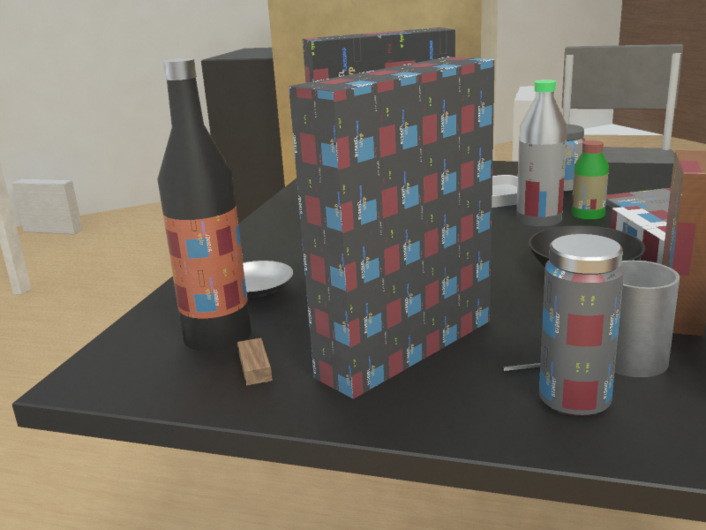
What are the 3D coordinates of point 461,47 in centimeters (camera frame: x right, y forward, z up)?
(30.9, 205.7, 62.2)

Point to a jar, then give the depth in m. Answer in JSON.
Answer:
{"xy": [581, 323], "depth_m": 0.590}

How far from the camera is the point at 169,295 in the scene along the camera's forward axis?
3.027 ft

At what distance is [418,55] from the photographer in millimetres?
960

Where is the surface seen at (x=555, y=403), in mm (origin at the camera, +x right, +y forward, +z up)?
(177, 630, -121)

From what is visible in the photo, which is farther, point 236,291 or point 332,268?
point 236,291

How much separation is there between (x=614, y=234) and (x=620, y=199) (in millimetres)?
238

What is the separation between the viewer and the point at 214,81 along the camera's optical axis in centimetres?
255.4

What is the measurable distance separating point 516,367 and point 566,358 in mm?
102

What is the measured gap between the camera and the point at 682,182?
69.8 cm

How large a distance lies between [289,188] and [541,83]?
52.1cm

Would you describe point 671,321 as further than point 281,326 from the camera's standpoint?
No

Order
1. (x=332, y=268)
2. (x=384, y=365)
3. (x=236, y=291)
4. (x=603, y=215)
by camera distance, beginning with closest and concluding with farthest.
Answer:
1. (x=332, y=268)
2. (x=384, y=365)
3. (x=236, y=291)
4. (x=603, y=215)

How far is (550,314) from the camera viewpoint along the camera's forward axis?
60.8 cm

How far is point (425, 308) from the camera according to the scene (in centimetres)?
71.8

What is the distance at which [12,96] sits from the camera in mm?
3647

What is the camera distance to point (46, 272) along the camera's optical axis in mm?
3205

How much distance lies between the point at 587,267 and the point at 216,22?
147.54 inches
